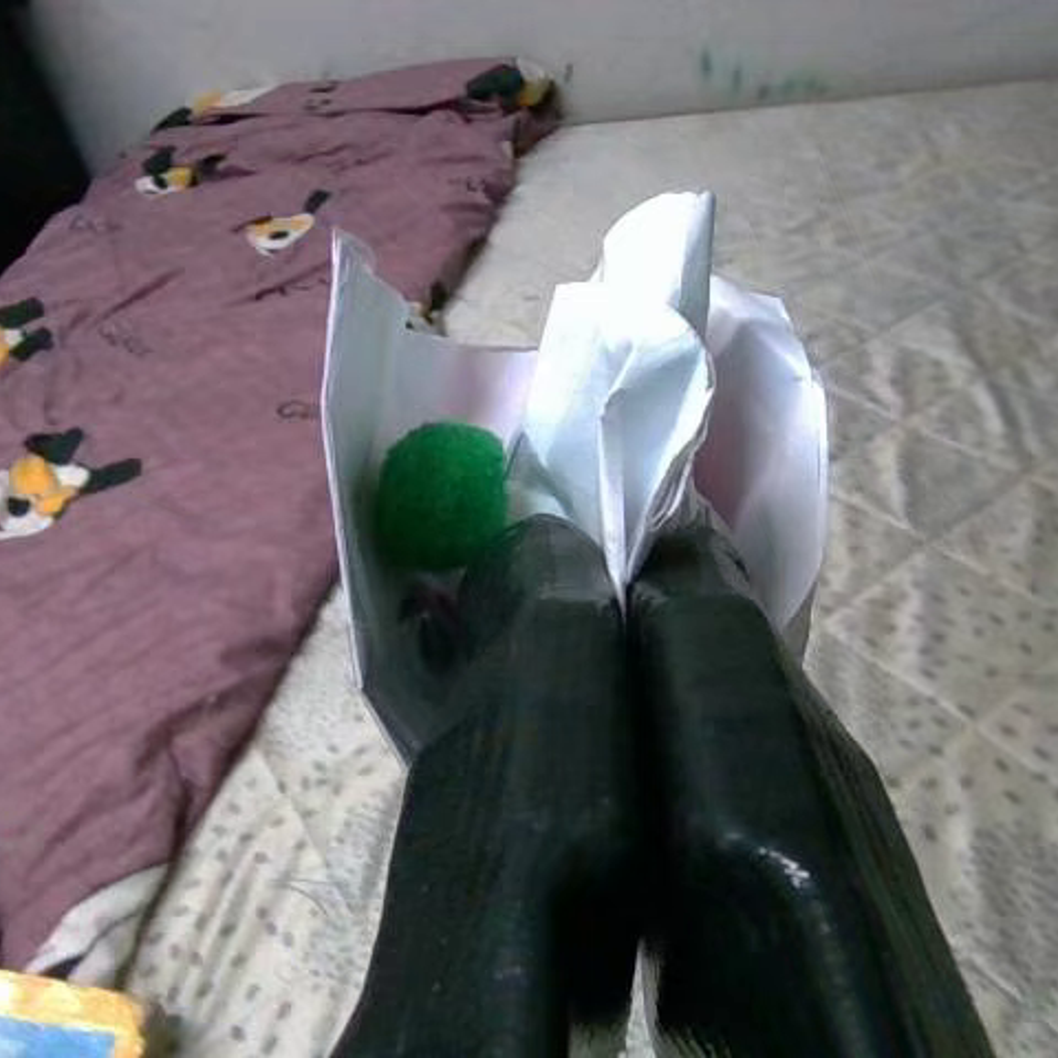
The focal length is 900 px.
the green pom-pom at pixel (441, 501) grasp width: 0.014 m.
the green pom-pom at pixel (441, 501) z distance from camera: 0.098 m.
